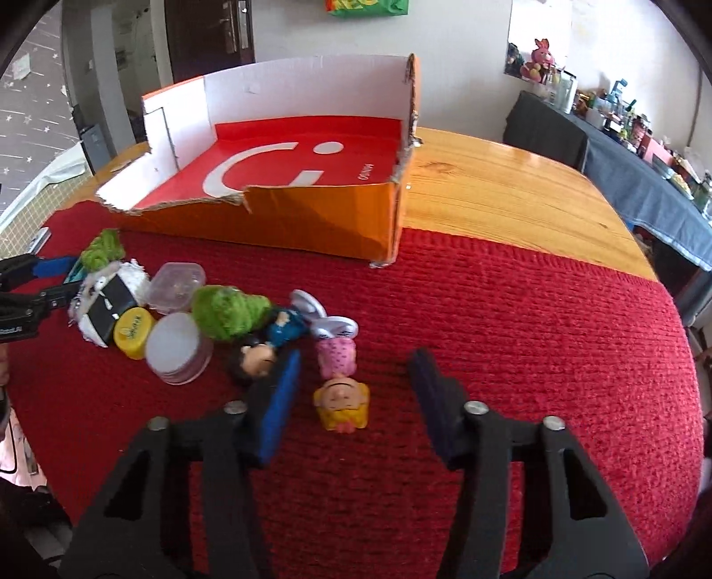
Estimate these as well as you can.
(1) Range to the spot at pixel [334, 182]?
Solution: 0.223 m
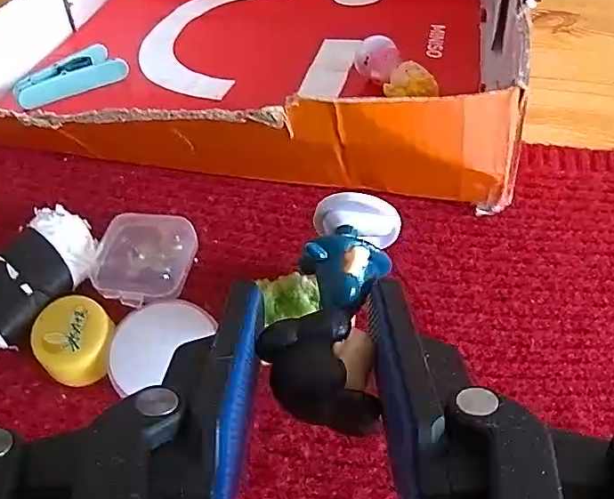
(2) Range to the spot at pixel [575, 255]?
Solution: 0.180 m
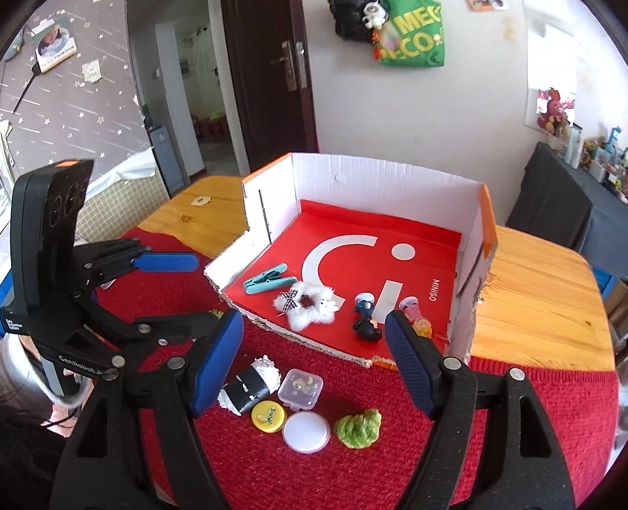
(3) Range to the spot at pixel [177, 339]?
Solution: 0.122 m
